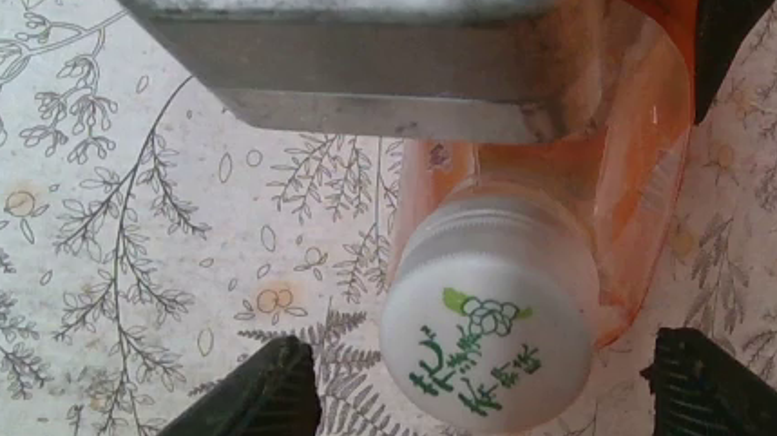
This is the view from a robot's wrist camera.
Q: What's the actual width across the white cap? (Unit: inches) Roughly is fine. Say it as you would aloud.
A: One inch.
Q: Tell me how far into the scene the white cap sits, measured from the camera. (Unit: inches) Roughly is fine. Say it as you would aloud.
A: Four inches.
